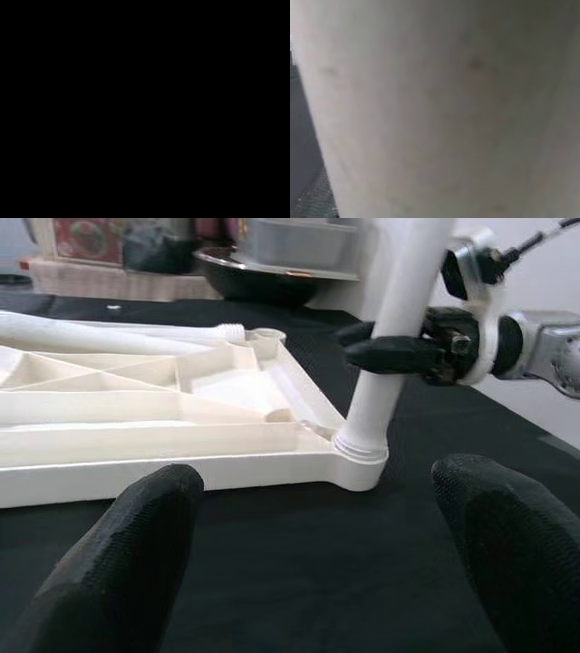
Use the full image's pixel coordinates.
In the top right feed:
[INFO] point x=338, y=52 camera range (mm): 39
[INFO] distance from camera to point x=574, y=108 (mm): 41
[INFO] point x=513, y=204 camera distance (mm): 49
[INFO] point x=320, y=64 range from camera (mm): 42
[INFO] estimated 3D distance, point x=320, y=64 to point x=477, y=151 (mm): 23
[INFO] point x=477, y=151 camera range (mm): 43
